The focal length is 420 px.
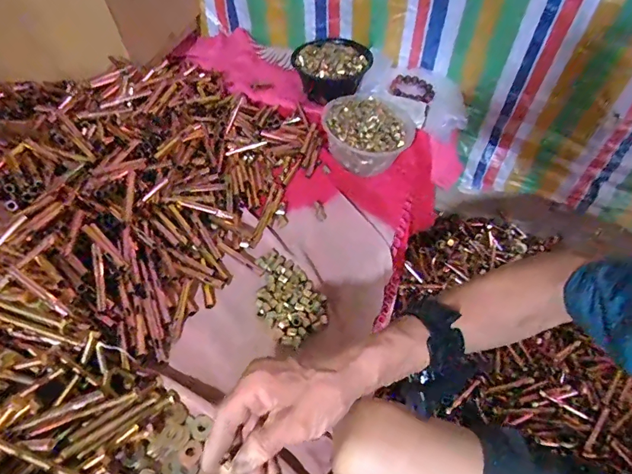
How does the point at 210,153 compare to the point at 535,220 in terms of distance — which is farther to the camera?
the point at 535,220

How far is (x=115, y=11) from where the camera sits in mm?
972

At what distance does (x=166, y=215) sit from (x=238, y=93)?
365mm

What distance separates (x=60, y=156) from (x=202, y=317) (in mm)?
347

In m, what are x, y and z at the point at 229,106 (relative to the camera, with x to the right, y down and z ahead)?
(-0.161, -0.242, 0.781)

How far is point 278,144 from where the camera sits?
2.503ft

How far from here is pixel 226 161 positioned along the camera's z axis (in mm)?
729

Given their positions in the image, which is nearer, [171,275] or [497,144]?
[171,275]

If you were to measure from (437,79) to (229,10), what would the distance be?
0.510 metres

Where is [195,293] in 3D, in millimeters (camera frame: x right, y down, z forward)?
(-167, 78, 581)

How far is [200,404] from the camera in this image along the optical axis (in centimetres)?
47.9

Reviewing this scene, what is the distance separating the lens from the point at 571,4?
81.9 centimetres

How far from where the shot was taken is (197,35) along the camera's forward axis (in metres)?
1.037

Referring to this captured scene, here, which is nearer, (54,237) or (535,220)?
(54,237)

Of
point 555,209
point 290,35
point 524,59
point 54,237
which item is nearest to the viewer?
point 54,237

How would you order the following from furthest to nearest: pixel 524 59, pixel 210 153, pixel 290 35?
pixel 290 35, pixel 524 59, pixel 210 153

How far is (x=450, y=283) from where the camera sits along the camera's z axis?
1.063m

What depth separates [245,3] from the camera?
37.37 inches

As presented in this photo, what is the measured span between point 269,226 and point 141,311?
0.231 m

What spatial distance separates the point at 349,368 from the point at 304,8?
827mm

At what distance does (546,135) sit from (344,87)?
51.3cm

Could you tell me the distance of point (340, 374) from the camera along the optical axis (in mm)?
341

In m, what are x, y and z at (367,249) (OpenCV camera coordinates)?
(0.083, 0.020, 0.671)
